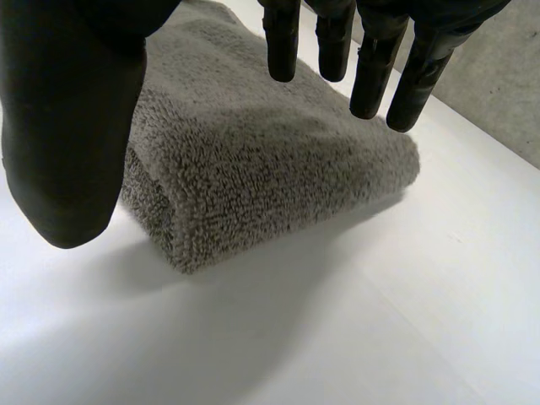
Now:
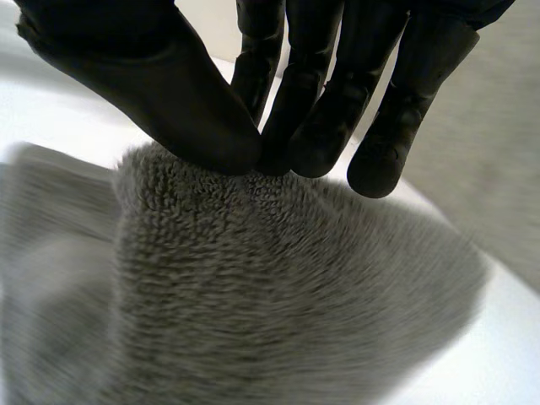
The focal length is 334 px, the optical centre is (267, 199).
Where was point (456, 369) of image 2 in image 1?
[451, 211]
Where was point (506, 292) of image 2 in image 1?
[493, 154]
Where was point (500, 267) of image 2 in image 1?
[487, 135]
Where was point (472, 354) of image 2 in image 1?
[465, 200]
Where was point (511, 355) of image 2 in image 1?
[500, 200]
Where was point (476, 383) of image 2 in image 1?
[470, 221]
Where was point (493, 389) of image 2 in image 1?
[485, 225]
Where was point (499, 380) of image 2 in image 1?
[490, 218]
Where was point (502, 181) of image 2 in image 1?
[490, 46]
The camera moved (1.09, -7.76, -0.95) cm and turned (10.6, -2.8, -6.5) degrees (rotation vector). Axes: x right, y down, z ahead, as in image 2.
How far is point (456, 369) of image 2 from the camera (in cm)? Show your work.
In image 1: (451, 211)
Lens distortion: small
Corrected for the turn = (451, 211) rotated by (-10.6, 2.8, 6.5) degrees = (473, 298)
Shift in y = 298 - 369 = -71 px
Pixels from centre = 298 - 199 = 99 px
Depth = (focal length * move down - pixels from centre * move ahead) / shift = (334 * (-7.76) - 99 * (-0.95)) / (-71) = (-2591.84 - (-94.05)) / (-71) = -2497.79 / (-71) = 35.2 cm
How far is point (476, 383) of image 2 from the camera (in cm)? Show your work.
In image 1: (470, 221)
Lens distortion: small
Corrected for the turn = (470, 221) rotated by (-10.6, 2.8, 6.5) degrees = (494, 312)
Shift in y = 312 - 383 = -71 px
Pixels from centre = 312 - 199 = 113 px
Depth = (focal length * move down - pixels from centre * move ahead) / shift = (334 * (-7.76) - 113 * (-0.95)) / (-71) = (-2591.84 - (-107.35)) / (-71) = -2484.49 / (-71) = 35.0 cm
